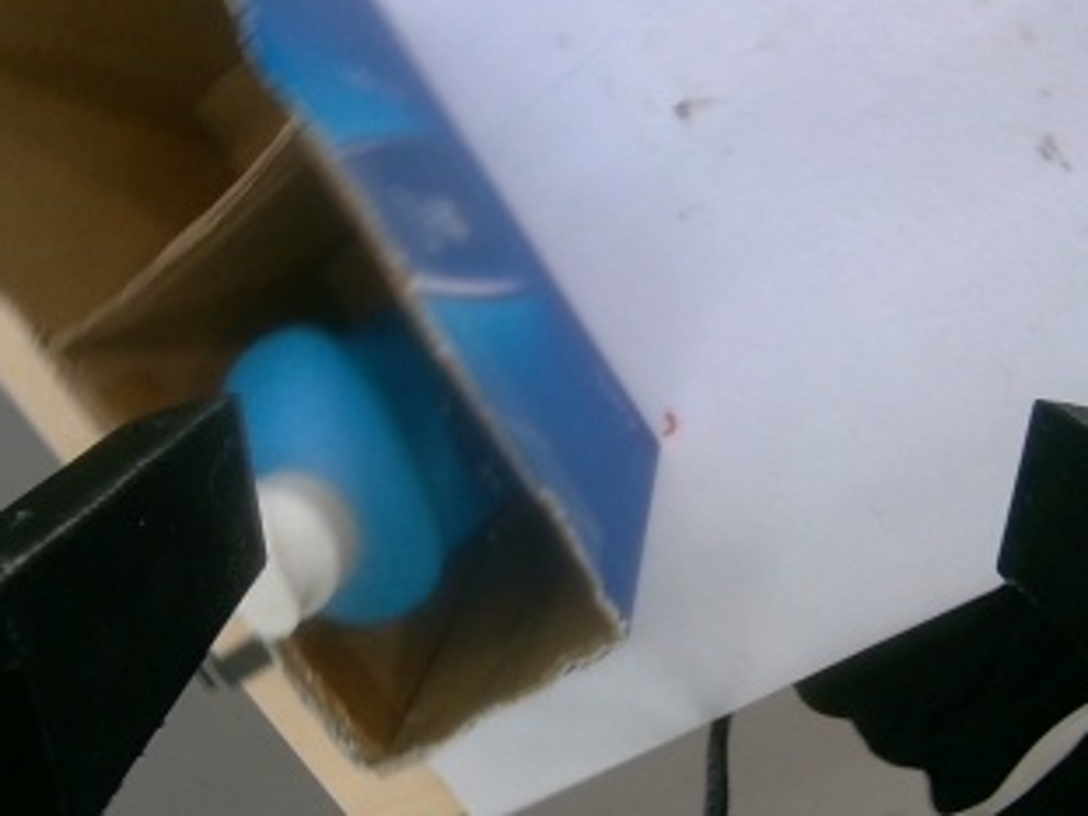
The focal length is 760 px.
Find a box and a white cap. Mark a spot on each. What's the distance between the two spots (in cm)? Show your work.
Box: pixel (257, 187), depth ≈ 19.0 cm
White cap: pixel (309, 523), depth ≈ 16.9 cm
Difference in the image plane ≈ 8.3 cm
Depth difference = 19.0 - 16.9 = 2.1 cm
Total distance = √(difference in the image plane² + depth difference²) = √(8.3² + 2.1²) = 8.6 cm
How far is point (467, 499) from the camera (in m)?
0.223
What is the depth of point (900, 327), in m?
0.319
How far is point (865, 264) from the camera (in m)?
0.315
